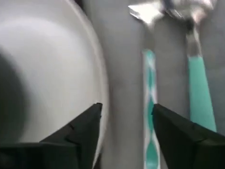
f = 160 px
### For alignment with the grey cloth @ <125, 72>, how should the TCP move across and up or down in its own frame?
Just 0.1 centimeters to the left and 1.6 centimeters up.

### Distance the end effector must still advance to come level with the grey cloth @ <125, 72>?
4.4 centimeters along the approach axis.

